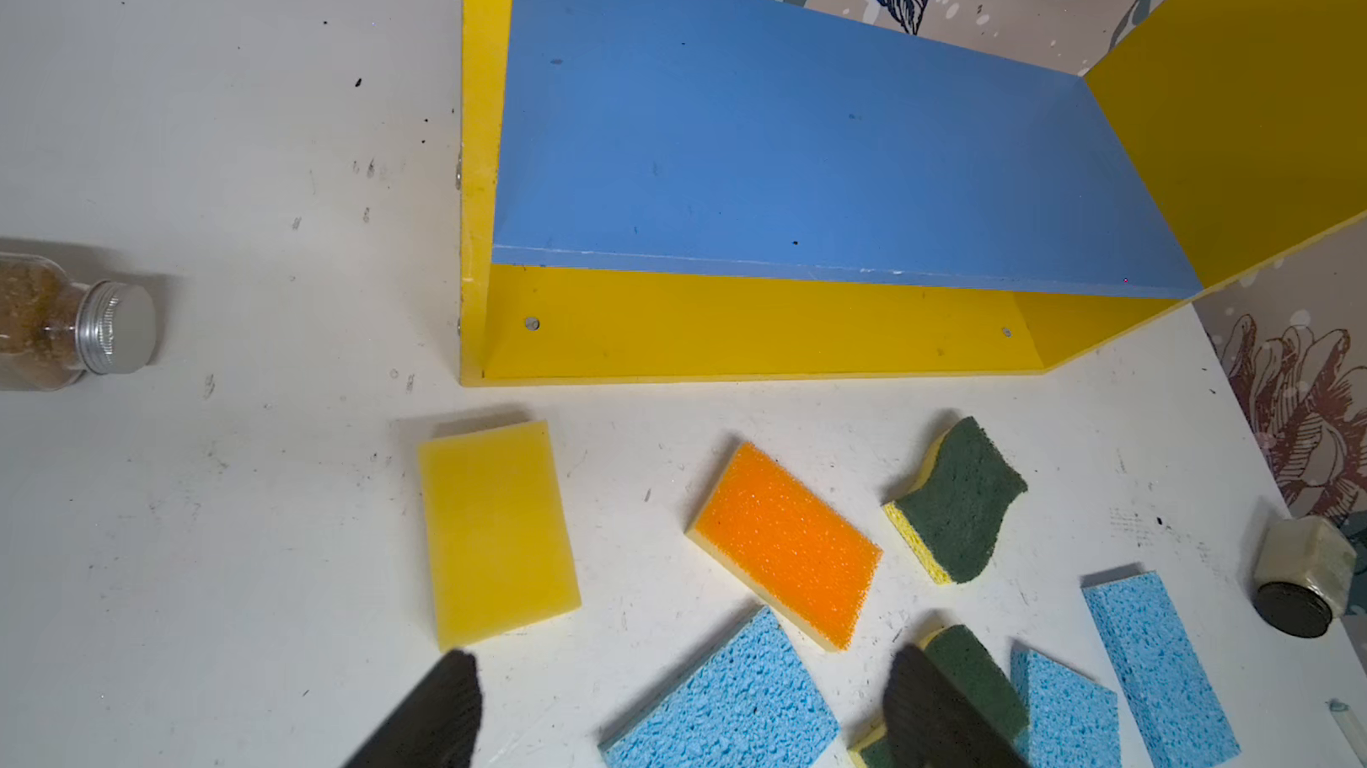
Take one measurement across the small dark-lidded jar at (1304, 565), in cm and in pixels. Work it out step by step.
True size: about 10.6 cm
Edge pixels: (1290, 635), (1314, 516)
Size in the image = sqrt((1314 - 1290)^2 + (635 - 516)^2) = 121 px
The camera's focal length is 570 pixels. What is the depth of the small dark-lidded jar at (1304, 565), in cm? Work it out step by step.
Depth = focal length * true size / size in the image = 570 * 10.6 / 121 = 49.9 cm
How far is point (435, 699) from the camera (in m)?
0.080
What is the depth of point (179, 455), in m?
0.292
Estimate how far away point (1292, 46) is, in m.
0.367
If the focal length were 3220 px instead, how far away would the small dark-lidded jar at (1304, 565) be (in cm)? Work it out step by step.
Depth = focal length * true size / size in the image = 3220 * 10.6 / 121 = 282.1 cm
